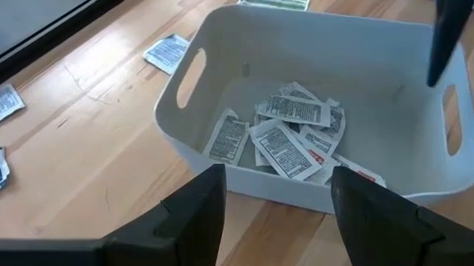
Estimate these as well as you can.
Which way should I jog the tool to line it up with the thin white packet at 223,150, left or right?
left
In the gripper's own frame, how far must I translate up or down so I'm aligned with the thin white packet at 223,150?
down 54 millimetres
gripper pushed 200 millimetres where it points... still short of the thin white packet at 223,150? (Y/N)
N
